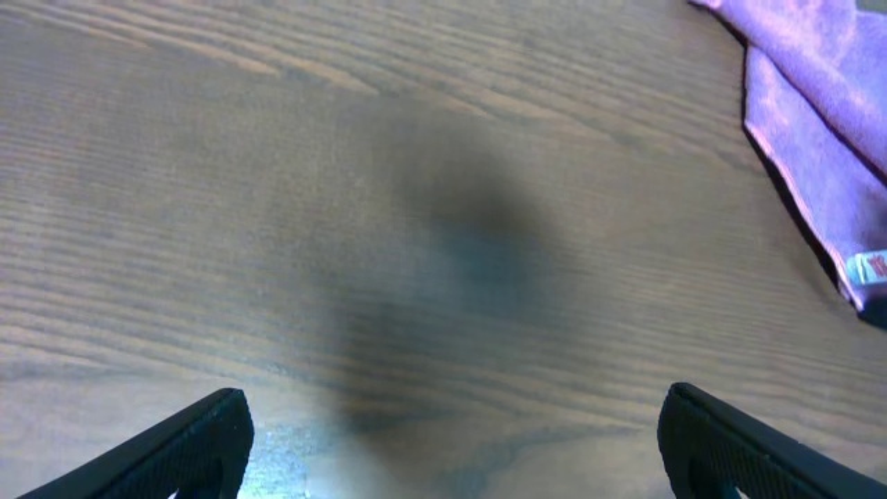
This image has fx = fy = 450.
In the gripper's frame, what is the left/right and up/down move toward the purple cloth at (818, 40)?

300 mm right and 66 mm up

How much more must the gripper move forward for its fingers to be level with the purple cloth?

Approx. 328 mm

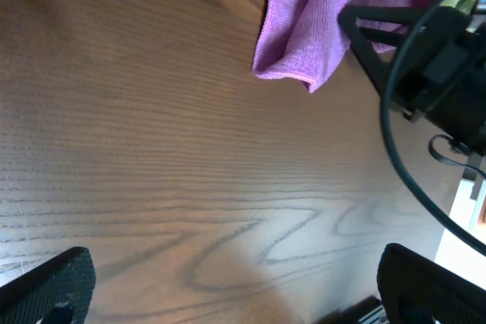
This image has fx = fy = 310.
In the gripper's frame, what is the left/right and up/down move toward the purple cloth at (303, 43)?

62 mm right and 37 mm up

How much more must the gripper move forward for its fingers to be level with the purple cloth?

Approx. 207 mm

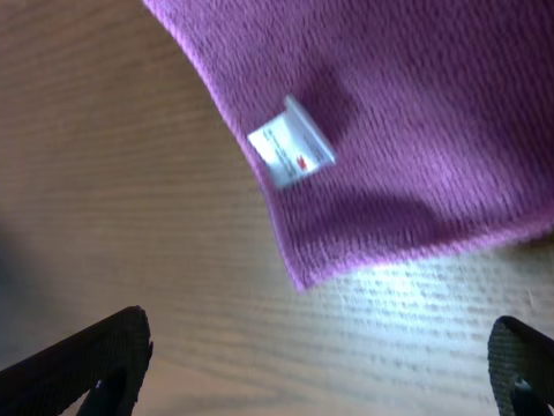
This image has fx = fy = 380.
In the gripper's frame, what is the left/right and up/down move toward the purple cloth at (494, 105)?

45 mm right and 55 mm up

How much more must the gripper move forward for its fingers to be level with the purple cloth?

Approx. 24 mm

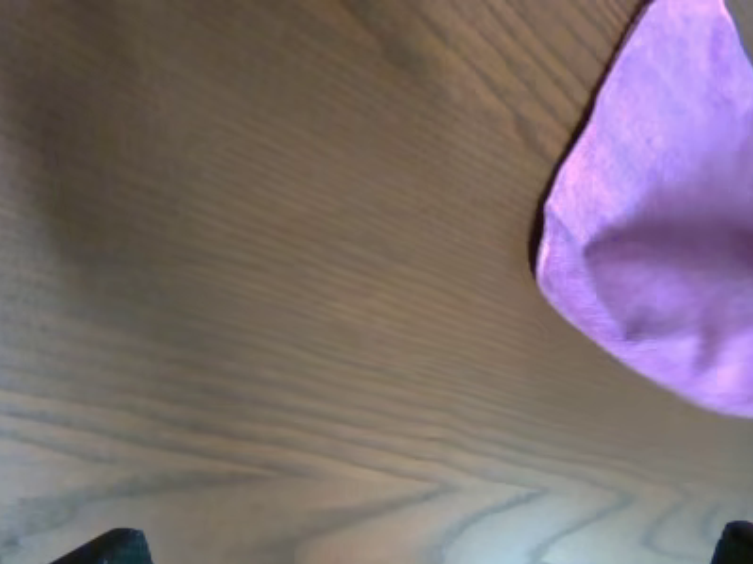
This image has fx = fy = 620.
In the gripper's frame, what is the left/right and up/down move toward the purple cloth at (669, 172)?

152 mm right and 0 mm up

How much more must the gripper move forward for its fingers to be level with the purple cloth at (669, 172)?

Approx. 310 mm

